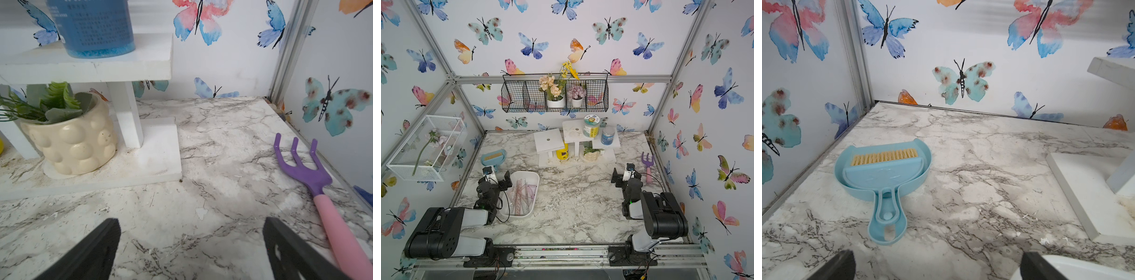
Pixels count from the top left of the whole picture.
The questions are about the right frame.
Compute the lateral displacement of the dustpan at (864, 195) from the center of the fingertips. It's 3.7 inches to the left.
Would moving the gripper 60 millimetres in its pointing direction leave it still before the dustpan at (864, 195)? yes
